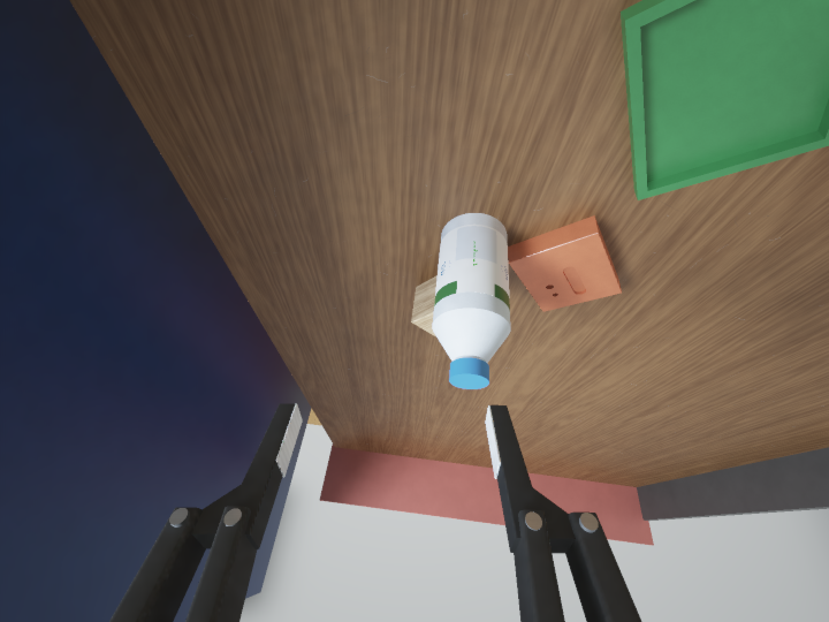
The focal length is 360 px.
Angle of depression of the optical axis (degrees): 33 degrees
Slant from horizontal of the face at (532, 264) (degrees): 0 degrees
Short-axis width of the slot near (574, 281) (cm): 1.2 cm
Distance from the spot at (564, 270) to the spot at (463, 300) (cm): 13.7 cm
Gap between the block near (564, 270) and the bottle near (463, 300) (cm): 0.4 cm
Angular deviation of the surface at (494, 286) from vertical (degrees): 0 degrees
